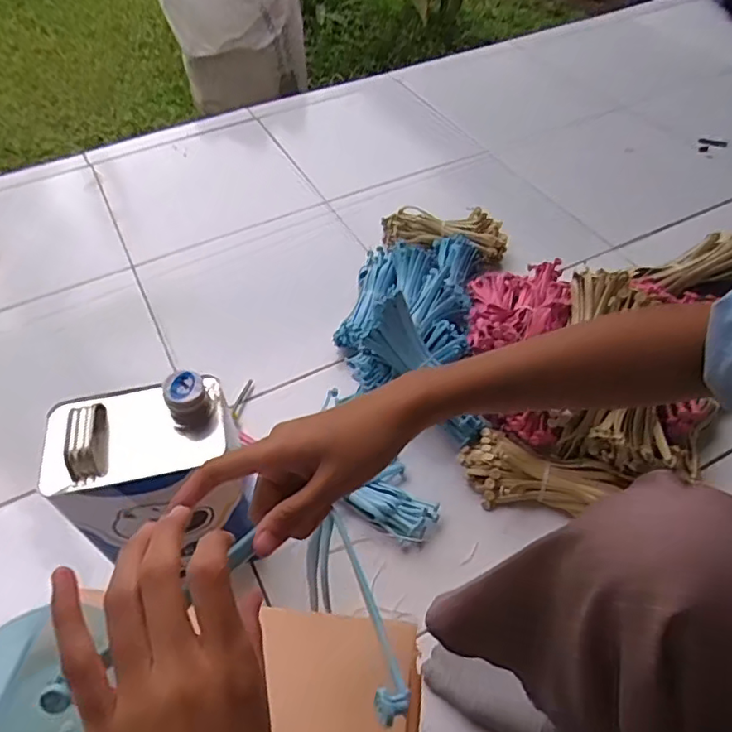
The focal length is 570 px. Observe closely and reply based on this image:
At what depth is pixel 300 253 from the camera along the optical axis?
46.98 inches

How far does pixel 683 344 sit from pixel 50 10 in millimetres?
2812

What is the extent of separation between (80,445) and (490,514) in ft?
1.554

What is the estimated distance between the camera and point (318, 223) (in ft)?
3.678

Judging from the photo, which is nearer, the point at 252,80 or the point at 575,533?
the point at 575,533

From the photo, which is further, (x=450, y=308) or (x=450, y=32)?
(x=450, y=32)

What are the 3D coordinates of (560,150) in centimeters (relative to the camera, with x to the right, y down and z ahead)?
(44.6, -49.5, 131.7)

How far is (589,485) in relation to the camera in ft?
2.270

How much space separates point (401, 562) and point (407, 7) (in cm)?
196.8

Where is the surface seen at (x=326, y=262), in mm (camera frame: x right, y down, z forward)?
(-83, -218, 1211)

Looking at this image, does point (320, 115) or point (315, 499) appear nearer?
point (315, 499)

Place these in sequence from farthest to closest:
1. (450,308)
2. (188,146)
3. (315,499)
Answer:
(188,146) → (450,308) → (315,499)

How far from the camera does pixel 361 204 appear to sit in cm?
115.9

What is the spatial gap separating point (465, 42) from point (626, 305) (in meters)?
1.970

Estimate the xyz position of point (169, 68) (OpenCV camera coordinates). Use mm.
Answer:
(-701, -1061, 2045)

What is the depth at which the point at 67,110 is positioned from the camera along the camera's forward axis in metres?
1.854

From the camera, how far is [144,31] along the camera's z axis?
7.215 ft

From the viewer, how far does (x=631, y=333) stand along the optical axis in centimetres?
33.9

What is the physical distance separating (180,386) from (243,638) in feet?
1.092

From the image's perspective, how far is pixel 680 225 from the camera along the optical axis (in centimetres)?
103.2

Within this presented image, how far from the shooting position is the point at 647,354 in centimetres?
33.8

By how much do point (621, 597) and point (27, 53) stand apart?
252.8 cm

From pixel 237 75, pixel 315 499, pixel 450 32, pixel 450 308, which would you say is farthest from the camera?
pixel 450 32
